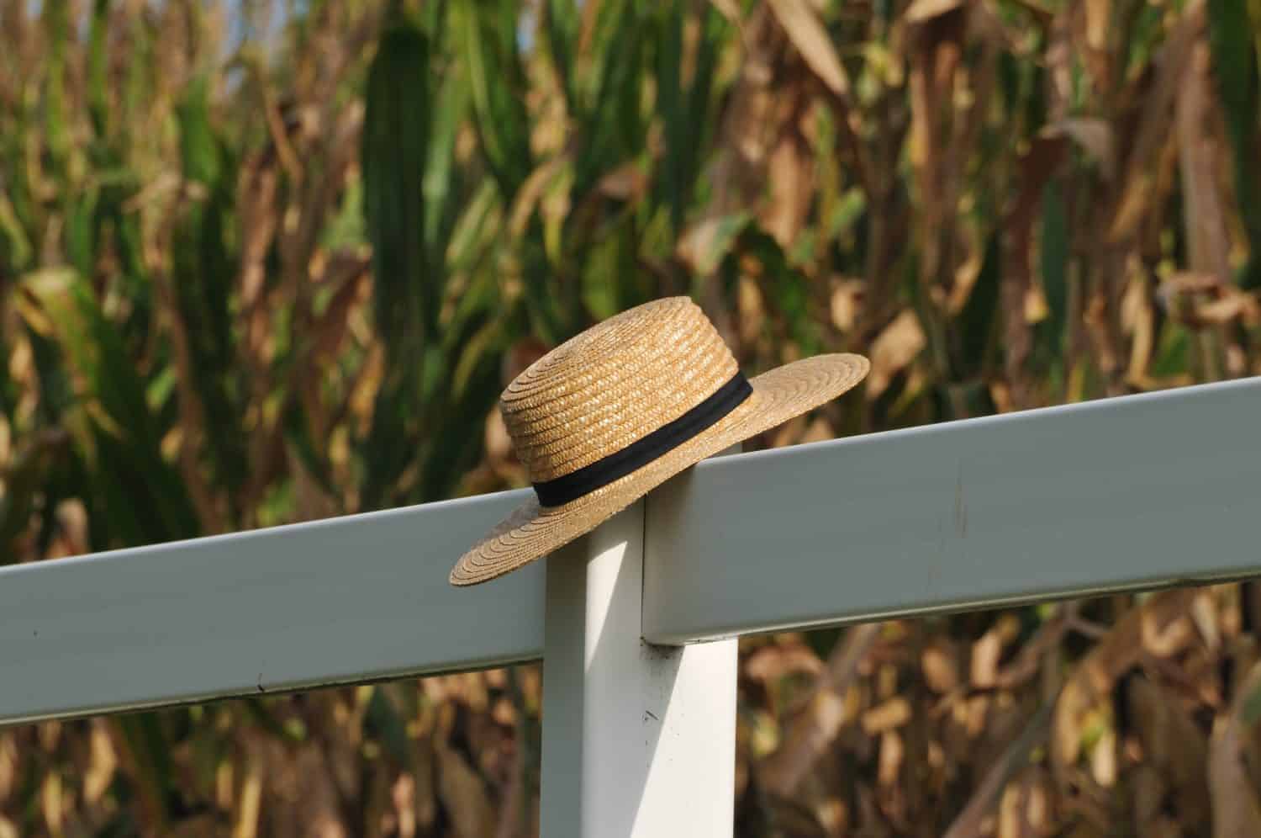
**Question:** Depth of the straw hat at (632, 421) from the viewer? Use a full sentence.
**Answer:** From the lens, the straw hat at (632, 421) is about 1.95 meters away.

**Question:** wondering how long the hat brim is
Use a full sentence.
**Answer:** The actual length of the hat brim is close to 0.32 meters.

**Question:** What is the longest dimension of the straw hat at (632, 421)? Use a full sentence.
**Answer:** Tip to tip, the straw hat at (632, 421) measures about 0.34 meters.

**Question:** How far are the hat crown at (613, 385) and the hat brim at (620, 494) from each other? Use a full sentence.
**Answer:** The actual distance between the hat crown at (613, 385) and the hat brim at (620, 494) is close to 0.19 meters.

